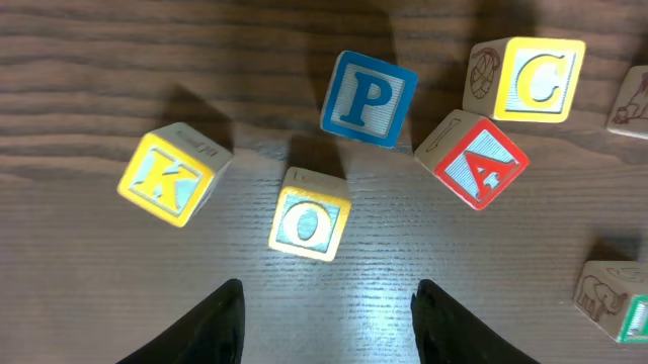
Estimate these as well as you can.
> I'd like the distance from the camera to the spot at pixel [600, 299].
169 mm, roughly.
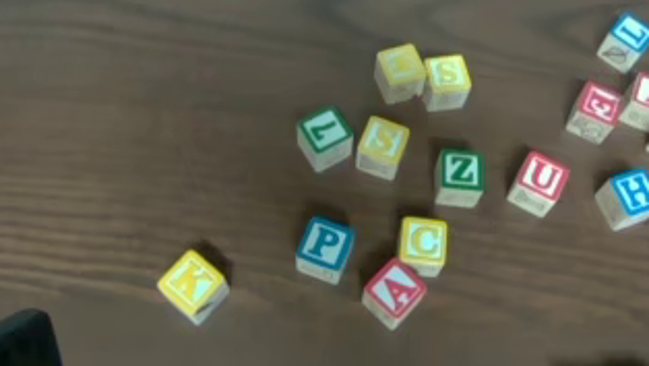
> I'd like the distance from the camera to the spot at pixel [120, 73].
532 mm, roughly.
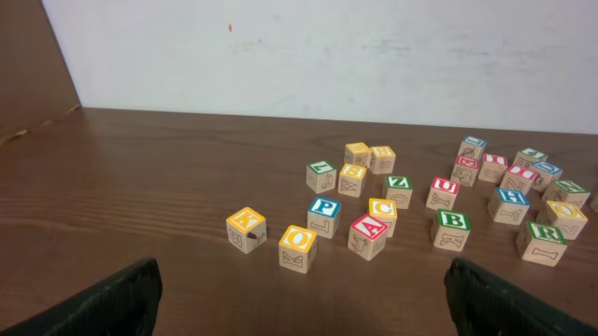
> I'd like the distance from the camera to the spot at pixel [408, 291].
280 mm, roughly.
